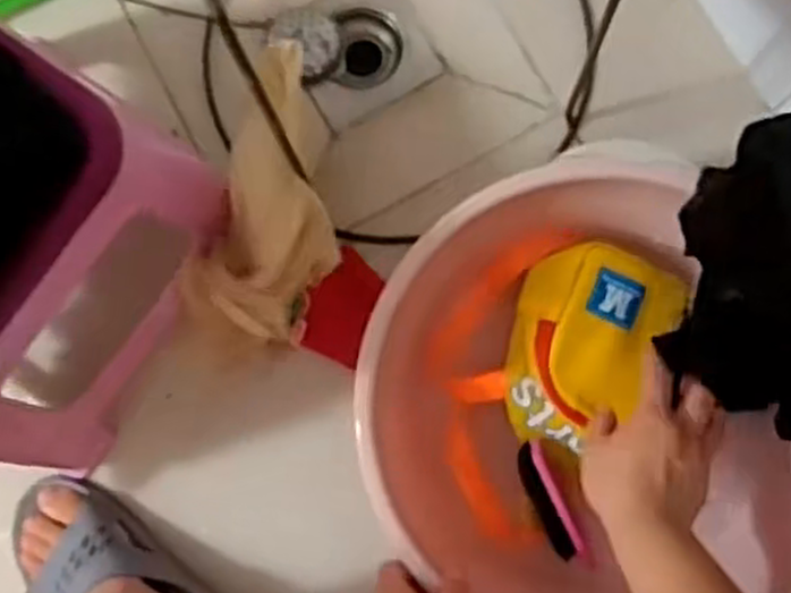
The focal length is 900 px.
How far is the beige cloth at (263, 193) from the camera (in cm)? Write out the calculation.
Opposite edges: (298, 43), (211, 315)
Actual size: about 22.2 cm
Apparent size = sqrt((298 - 211)^2 + (315 - 43)^2) = 286 px
Depth = focal length * actual size / apparent size = 900 * 22.2 / 286 = 69.9 cm
